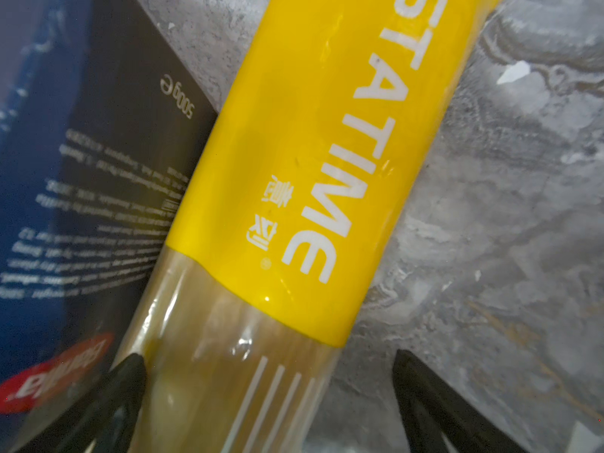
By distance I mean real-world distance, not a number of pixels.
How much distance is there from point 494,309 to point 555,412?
3.6 centimetres

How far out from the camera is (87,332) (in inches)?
2.83

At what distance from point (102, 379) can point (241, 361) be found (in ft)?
0.140

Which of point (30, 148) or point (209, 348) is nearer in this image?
point (30, 148)

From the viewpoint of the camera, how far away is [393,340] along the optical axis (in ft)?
0.352

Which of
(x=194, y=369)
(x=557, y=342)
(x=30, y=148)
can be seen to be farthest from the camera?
(x=557, y=342)

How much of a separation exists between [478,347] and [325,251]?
73 mm

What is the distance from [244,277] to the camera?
0.078 metres

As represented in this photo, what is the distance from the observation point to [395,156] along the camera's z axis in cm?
8.4

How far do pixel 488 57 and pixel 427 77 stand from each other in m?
0.053

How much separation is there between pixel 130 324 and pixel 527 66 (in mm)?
182

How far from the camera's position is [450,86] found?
93 mm

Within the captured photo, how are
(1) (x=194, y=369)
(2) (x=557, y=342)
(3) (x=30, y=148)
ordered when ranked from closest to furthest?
(3) (x=30, y=148) < (1) (x=194, y=369) < (2) (x=557, y=342)

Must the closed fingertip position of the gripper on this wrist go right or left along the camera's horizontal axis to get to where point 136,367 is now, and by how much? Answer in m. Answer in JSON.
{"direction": "left", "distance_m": 0.040}

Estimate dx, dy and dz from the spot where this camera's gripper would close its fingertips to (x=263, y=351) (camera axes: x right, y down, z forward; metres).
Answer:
(0.003, -0.013, -0.016)

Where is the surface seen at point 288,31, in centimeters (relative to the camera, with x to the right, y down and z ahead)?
(-0.5, -6.6, 9.0)

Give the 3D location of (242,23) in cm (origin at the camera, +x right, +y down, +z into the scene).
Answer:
(-3.0, -9.4, 12.1)

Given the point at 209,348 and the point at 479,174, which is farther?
the point at 479,174

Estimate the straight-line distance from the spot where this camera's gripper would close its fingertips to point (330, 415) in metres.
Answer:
0.035

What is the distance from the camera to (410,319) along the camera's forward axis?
10.8cm

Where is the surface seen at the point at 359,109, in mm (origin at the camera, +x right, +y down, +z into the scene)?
(17, -35, 83)

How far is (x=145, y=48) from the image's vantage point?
2.32 inches

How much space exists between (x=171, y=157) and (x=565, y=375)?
0.514ft

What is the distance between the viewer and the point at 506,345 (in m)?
0.107

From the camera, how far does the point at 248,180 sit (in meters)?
0.082

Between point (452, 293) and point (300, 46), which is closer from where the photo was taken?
point (300, 46)

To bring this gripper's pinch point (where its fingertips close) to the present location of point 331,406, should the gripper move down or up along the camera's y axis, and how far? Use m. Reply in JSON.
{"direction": "down", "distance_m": 0.018}
